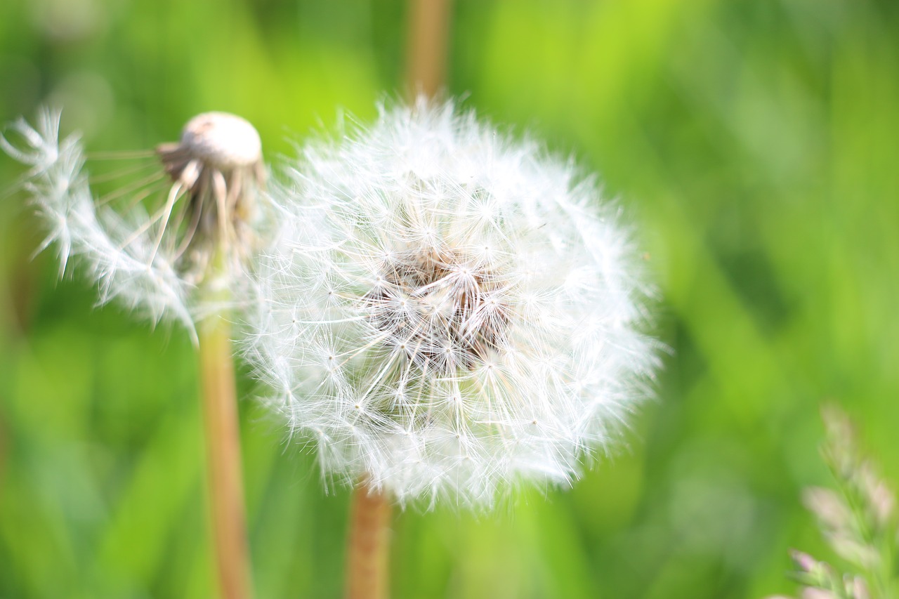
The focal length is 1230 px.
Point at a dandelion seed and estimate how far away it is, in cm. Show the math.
Position in the image: (449, 310)
Endpoints: (294, 169), (603, 446)
Size in pixels = sqrt((603 - 294)**2 + (446 - 169)**2) = 415 px
Actual size ~ 4.4 cm
Distance = focal length * actual size / size in pixels = 1230 * 4.4 / 415 = 13.0 cm
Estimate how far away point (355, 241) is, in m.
0.132
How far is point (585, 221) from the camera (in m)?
0.140
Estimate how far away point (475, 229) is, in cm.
13.2
